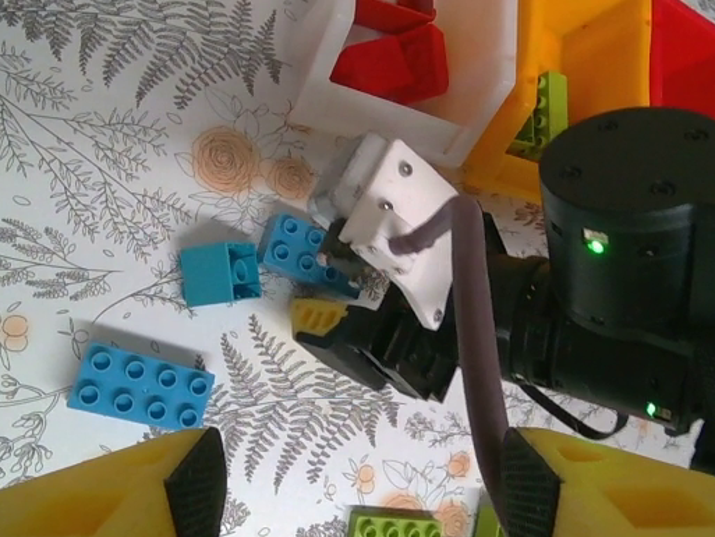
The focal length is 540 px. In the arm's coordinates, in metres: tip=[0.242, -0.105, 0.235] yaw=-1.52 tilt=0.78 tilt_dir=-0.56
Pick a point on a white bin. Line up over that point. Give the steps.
White bin: at (481, 3)
Where the gripper would land: (162, 383)
Offset right in the picture ≈ 0.175 m
Offset up in the picture ≈ 0.228 m
Picture right, in the arm's axes = (cos(yaw), sin(yaw)) = (cos(-1.52), sin(-1.52)) = (0.051, -0.999)
Picture up, in the arm's axes = (-sin(yaw), cos(yaw)) = (0.999, 0.051)
Move = offset right * picture right + offset up * picture up = 0.175 * (0.051, -0.999) + 0.228 * (0.999, 0.051) = (0.237, -0.163) m
Target = tip + move = (0.242, -0.105) + (0.237, -0.163) = (0.479, -0.268) m
Length of the move = sqrt(0.237^2 + (-0.163)^2) = 0.288 m
Lined up already (within 0.02 m)? 0.288 >= 0.02, so no
